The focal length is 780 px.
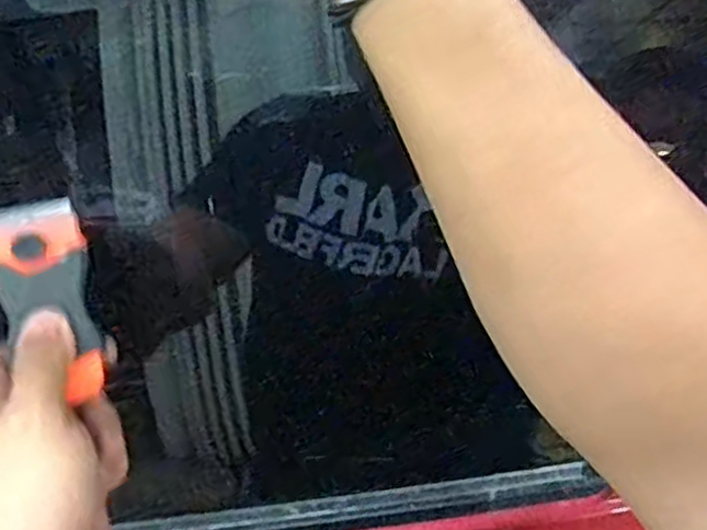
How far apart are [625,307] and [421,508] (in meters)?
0.287

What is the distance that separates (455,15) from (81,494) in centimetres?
25.6

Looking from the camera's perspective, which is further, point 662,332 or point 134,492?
point 134,492

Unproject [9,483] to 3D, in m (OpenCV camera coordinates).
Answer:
(-0.142, 0.092, 0.340)

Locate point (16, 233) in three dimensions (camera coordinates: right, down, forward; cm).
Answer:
(-15.6, -1.4, 38.8)

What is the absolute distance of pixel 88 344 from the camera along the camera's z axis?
0.392 m

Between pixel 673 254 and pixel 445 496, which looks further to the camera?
pixel 445 496

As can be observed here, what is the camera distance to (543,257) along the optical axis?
28.7cm

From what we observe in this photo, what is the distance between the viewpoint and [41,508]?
0.340 meters

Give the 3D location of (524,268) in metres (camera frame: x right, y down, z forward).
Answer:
(0.066, 0.002, 0.291)

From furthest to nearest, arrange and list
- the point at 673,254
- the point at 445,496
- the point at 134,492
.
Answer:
the point at 134,492 → the point at 445,496 → the point at 673,254

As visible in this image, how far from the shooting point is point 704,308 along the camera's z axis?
0.273m

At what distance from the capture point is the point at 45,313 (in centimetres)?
38.3

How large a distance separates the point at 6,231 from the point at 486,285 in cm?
23.3

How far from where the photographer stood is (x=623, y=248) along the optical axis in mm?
276

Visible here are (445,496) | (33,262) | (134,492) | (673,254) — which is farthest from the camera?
(134,492)

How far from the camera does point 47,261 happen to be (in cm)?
38.9

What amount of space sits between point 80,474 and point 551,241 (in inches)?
9.04

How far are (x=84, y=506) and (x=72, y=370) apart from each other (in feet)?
0.207

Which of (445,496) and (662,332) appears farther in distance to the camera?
(445,496)

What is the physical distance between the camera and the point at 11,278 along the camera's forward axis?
0.387m

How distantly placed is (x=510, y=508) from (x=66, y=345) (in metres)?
0.302

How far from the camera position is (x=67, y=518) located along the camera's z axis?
345mm
